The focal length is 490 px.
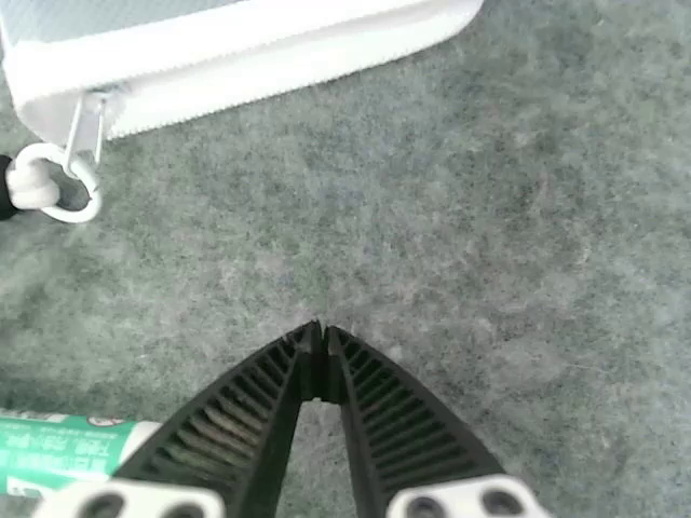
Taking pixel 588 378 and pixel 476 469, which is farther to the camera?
pixel 588 378

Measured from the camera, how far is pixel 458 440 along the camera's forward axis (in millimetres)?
92

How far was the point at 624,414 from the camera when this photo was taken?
0.179 meters

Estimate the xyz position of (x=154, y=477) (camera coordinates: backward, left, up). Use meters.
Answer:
(-0.081, 0.033, -0.036)

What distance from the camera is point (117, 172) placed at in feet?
0.620

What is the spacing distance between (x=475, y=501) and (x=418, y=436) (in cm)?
2.2

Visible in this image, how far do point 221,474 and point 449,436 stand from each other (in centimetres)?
4.2

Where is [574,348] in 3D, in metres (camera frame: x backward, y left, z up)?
(-0.182, -0.082, -0.033)

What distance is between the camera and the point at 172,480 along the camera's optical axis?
3.15 inches

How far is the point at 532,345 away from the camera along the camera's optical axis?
182 millimetres

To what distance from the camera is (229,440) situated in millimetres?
90

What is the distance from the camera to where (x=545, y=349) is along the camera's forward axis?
182 millimetres

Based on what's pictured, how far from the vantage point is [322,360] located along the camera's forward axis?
0.134 m

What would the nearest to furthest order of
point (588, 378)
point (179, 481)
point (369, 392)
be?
point (179, 481), point (369, 392), point (588, 378)

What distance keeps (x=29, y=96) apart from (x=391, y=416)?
0.145 metres

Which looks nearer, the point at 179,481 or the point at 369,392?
the point at 179,481

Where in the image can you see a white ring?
(63, 187)
